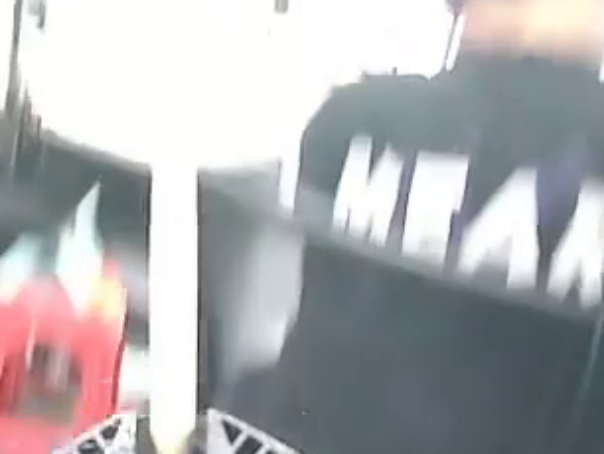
- lens-to-spot at pixel (460, 352) distance: 78.1 cm.
- the spot at pixel (393, 103) camera range: 83.5 cm.
- the spot at pixel (427, 387) observed depth: 79.4 cm.
- nearer the camera, the spot at pixel (66, 372) or the spot at pixel (535, 115): The spot at pixel (535, 115).
- the spot at pixel (529, 204) depth estimate: 79.4 cm.
- camera range to the spot at pixel (504, 299): 77.2 cm.
